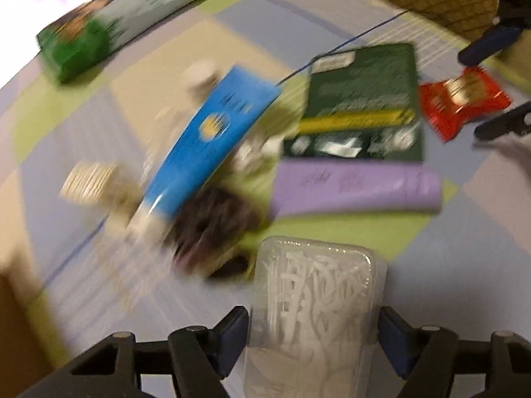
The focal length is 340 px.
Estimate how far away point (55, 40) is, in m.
0.264
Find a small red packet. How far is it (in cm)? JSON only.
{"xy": [450, 103], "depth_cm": 23.0}
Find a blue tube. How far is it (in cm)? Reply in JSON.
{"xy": [242, 97], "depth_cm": 21.7}
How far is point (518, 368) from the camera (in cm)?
7.8
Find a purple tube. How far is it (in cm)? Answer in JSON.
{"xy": [320, 184], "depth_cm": 21.3}
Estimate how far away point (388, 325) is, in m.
0.124
